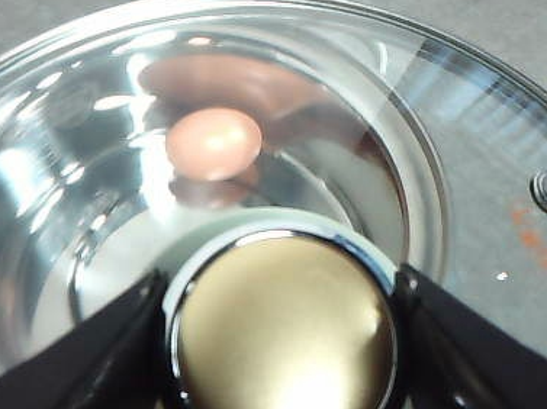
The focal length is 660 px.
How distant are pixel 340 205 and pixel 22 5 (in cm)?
32.0

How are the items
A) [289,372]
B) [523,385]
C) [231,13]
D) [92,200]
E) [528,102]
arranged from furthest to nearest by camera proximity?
[92,200] > [231,13] > [528,102] > [289,372] > [523,385]

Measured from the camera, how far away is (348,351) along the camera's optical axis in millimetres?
108

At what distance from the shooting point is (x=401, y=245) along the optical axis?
0.33 meters

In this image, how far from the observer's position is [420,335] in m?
0.11

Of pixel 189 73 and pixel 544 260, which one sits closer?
pixel 189 73

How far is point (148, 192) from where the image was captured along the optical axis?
0.38m

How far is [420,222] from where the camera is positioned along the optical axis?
1.087 ft

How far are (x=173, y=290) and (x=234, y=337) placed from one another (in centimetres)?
1.3

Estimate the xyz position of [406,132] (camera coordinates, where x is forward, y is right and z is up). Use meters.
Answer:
(0.337, 0.069, 0.037)

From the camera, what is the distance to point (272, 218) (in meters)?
0.12

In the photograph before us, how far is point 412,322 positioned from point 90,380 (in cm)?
5.3

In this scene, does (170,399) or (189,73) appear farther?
(189,73)

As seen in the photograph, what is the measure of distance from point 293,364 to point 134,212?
28.6 centimetres

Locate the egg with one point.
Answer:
(214, 141)

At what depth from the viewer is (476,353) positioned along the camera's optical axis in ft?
0.31

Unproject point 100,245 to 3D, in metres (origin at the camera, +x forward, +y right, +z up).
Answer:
(0.370, -0.096, -0.023)

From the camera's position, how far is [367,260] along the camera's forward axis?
0.12 meters
